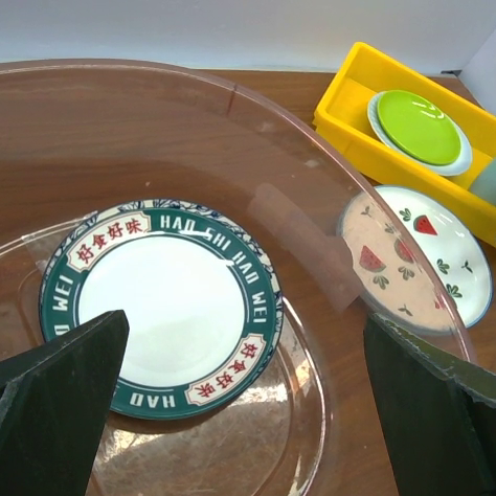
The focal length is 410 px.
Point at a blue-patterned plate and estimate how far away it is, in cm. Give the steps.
Location: (193, 282)
Opposite edges: (85, 221), (245, 389)
Apparent size = sqrt((245 - 85)**2 + (389 - 221)**2) = 232 px
Real size ~ 21.0 cm
Depth = focal length * real size / apparent size = 410 * 21.0 / 232 = 37.1 cm
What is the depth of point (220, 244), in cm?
41.2
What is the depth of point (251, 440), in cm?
35.1
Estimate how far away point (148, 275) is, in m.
0.374
